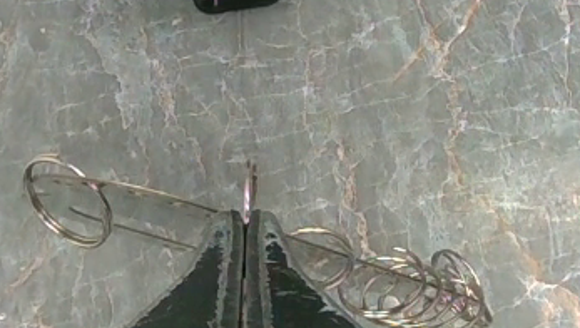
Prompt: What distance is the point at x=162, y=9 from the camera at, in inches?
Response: 14.3 inches, roughly.

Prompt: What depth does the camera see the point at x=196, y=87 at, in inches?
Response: 13.7 inches.

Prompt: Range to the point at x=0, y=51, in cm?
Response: That's 37.3 centimetres.

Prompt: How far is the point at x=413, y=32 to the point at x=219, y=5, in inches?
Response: That's roughly 3.7 inches.

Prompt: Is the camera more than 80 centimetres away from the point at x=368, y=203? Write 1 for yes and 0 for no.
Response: 0

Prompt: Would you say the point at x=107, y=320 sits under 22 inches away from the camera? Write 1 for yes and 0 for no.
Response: 1

